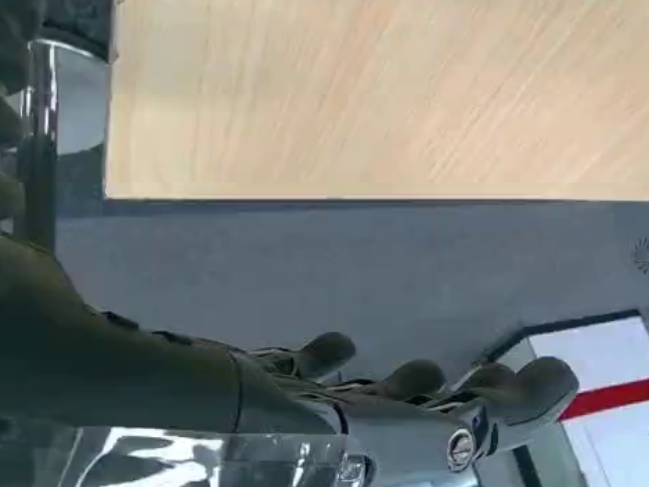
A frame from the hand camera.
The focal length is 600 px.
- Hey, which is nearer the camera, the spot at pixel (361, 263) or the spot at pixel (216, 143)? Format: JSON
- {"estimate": "spot at pixel (216, 143)"}
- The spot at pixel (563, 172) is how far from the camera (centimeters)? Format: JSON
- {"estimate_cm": 46.1}
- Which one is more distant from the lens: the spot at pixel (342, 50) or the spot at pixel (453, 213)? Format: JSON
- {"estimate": "spot at pixel (453, 213)"}
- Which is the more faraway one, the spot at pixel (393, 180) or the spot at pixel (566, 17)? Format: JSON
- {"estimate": "spot at pixel (393, 180)"}
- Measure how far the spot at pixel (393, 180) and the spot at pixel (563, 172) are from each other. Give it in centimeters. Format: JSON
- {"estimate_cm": 15.4}
